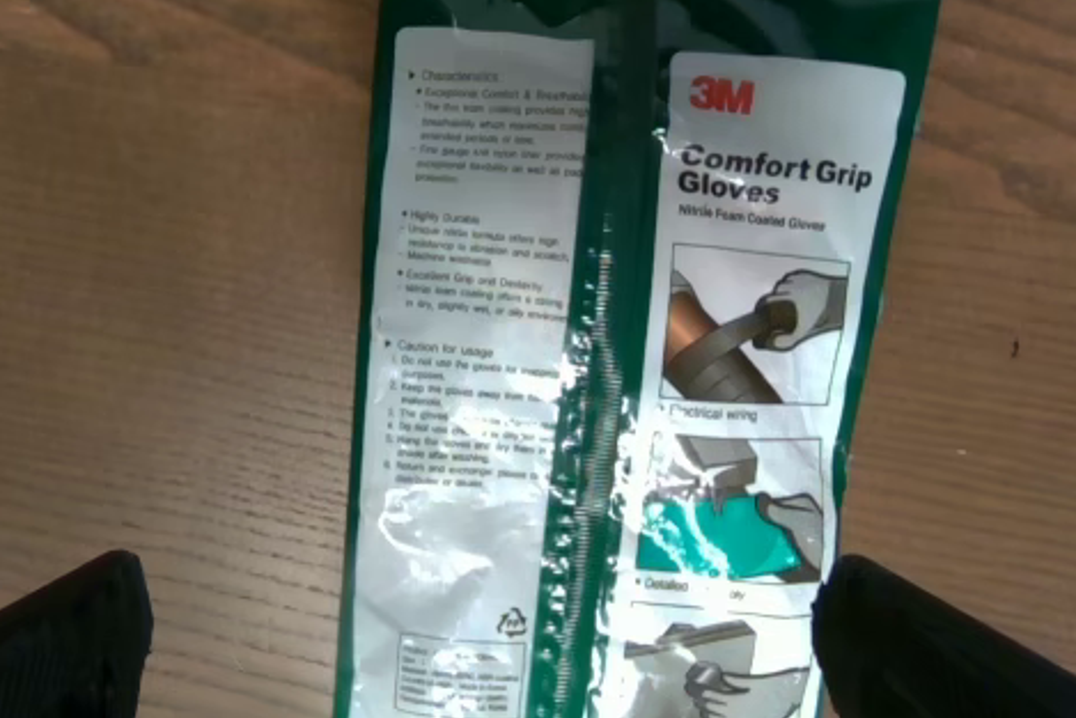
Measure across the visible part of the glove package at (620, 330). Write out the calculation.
Actual span: about 13.3 cm
Endpoints: (364, 315), (868, 346)
Apparent span = sqrt((868 - 364)^2 + (346 - 315)^2) = 505 px
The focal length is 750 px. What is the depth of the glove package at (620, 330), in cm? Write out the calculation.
Depth = focal length * actual span / apparent span = 750 * 13.3 / 505 = 19.8 cm
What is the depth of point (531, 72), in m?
0.182
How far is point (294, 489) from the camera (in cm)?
20.9
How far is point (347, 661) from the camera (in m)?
0.206
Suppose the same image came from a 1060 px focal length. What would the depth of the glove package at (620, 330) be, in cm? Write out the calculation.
Depth = focal length * actual span / apparent span = 1060 * 13.3 / 505 = 27.9 cm
